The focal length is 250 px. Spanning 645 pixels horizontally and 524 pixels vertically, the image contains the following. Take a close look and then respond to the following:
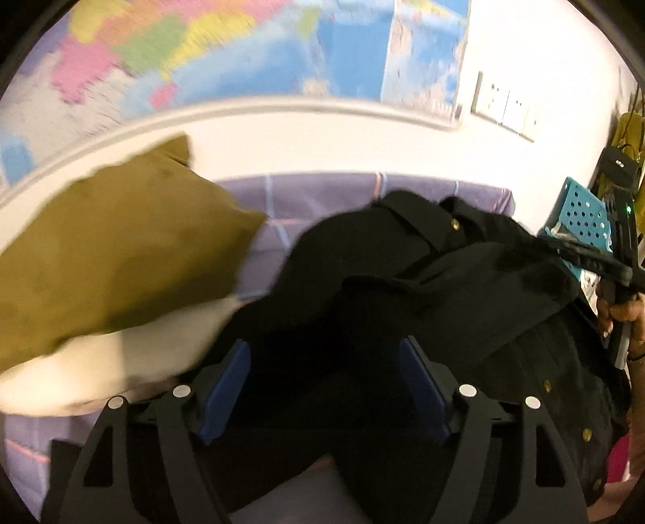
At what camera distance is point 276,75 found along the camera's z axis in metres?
0.231

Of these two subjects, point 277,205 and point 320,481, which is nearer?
point 320,481

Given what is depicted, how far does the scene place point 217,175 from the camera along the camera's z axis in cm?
30.1

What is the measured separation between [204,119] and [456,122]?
404mm

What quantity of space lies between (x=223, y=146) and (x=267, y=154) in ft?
0.203

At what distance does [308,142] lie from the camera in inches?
12.24

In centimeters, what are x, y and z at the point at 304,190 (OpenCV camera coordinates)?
(-2.7, -11.9, 33.5)

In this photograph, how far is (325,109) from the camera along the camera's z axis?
0.282 meters

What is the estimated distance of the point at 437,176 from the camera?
1.336 feet

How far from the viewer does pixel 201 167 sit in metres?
0.286

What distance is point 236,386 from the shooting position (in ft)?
0.296

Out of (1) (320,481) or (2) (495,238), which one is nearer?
(1) (320,481)

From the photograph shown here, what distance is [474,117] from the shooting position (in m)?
0.332

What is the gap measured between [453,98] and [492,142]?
15.9 centimetres

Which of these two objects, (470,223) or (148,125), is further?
(470,223)

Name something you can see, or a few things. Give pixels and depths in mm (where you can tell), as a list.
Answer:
- teal perforated basket (581, 218)
- purple checked sheet (322, 194): 346 mm
- switch panel (504, 107): 315 mm
- black button-up garment (423, 274)
- world map (202, 52)

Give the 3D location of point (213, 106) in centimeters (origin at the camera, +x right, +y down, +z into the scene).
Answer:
(-13.7, -20.9, 23.5)

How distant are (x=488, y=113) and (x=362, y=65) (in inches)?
11.11
